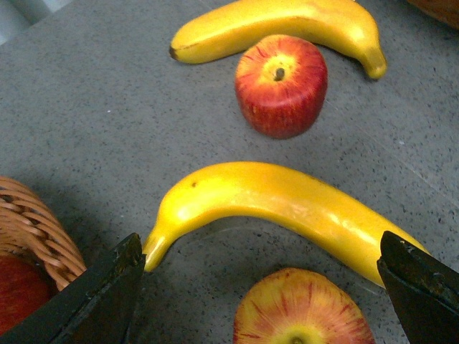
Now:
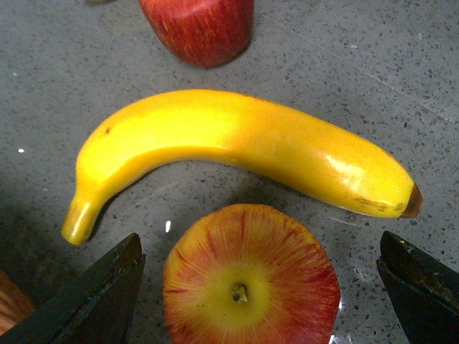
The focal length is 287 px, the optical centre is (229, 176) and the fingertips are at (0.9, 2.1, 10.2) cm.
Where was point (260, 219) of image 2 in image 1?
[323, 291]
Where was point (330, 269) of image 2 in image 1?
[373, 342]
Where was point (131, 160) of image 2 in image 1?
[208, 211]
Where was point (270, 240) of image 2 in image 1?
[330, 310]
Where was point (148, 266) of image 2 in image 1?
[202, 300]
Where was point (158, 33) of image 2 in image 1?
[245, 111]
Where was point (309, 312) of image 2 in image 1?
out of view
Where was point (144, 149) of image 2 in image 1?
[220, 205]
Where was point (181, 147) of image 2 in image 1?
[251, 208]
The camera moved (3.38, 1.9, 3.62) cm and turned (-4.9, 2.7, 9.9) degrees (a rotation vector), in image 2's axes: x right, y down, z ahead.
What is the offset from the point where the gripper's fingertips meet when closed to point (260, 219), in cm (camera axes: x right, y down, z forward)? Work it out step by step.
Same point in image 1: (323, 291)
Lens distortion: small
With the camera's turn undone = (323, 291) rotated by (4.9, -2.7, -9.9) degrees = (321, 246)
Disparity in x = 321 - 260 = 61 px
Pixels from centre = 321 - 229 = 92 px
Depth = (focal length · move right - pixels from centre · move ahead) / disparity = (287 · 3.38 - 92 · 3.62) / 61 = (970.06 - 333.04) / 61 = 637.02 / 61 = 10.4 cm
Right of the camera = (x - centre x) · depth / focal length = (260 - 229) · 10.4 / 287 = 1.1 cm
Down from the camera = (y - centre y) · depth / focal length = (219 - 176) · 10.4 / 287 = 1.6 cm
From the fingertips = (right, down, depth) - fingertips = (1.1, 1.6, 10.4) - (0.9, 2.1, 10.2) = (0.2, -0.5, 0.2) cm
Between the fingers? yes
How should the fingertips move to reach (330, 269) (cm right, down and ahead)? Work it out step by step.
Same point in image 1: (373, 342)
Lens distortion: small
With the camera's turn undone = (373, 342) rotated by (4.9, -2.7, -9.9) degrees = (374, 284)
Disparity in x = 374 - 330 = 44 px
Pixels from centre = 374 - 229 = 145 px
Depth = (focal length · move right - pixels from centre · move ahead) / disparity = (287 · 3.38 - 145 · 3.62) / 44 = (970.06 - 524.9) / 44 = 445.16 / 44 = 10.1 cm
Right of the camera = (x - centre x) · depth / focal length = (330 - 229) · 10.1 / 287 = 3.6 cm
Down from the camera = (y - centre y) · depth / focal length = (269 - 176) · 10.1 / 287 = 3.3 cm
From the fingertips = (right, down, depth) - fingertips = (3.6, 3.3, 10.1) - (0.9, 2.1, 10.2) = (2.7, 1.2, -0.1) cm
Between the fingers? maybe
